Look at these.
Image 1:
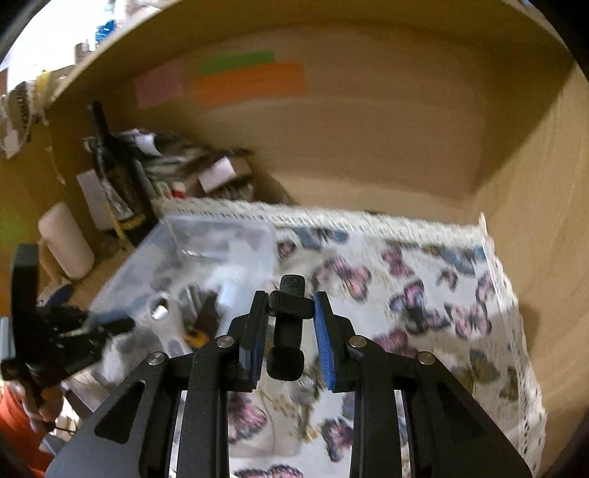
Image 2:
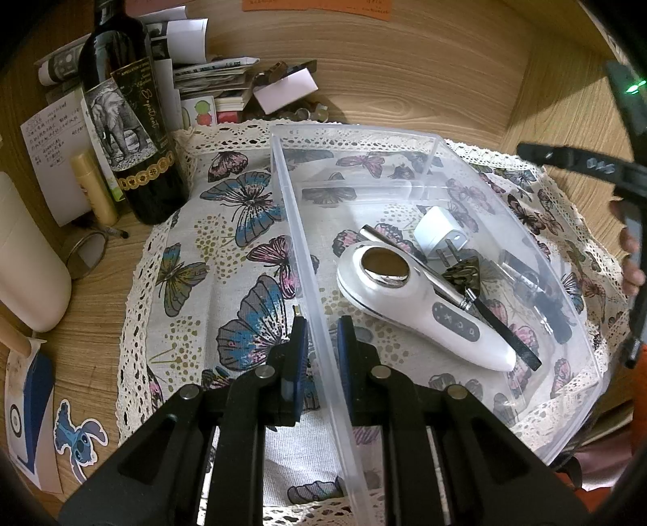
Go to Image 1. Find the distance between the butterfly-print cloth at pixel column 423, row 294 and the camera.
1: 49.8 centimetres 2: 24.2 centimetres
2
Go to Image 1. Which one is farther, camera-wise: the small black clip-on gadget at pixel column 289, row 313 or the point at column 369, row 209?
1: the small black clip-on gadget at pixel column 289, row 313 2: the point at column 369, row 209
2
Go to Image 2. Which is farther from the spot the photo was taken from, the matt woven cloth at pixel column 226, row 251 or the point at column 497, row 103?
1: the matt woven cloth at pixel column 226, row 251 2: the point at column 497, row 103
2
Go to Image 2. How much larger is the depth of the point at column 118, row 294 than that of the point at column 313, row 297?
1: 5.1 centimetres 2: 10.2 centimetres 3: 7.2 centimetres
3
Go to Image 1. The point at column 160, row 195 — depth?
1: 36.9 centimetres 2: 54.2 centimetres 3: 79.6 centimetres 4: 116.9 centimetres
1
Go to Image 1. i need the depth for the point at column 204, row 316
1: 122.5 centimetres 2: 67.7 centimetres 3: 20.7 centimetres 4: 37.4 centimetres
3
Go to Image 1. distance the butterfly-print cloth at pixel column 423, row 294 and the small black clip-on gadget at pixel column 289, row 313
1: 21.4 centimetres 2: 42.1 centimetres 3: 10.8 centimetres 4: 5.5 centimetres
1
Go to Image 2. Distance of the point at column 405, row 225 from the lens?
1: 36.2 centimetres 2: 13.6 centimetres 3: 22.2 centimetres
3
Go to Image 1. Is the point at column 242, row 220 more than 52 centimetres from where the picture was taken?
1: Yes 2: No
2
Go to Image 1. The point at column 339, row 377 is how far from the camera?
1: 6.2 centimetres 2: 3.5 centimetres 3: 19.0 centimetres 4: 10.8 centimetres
1
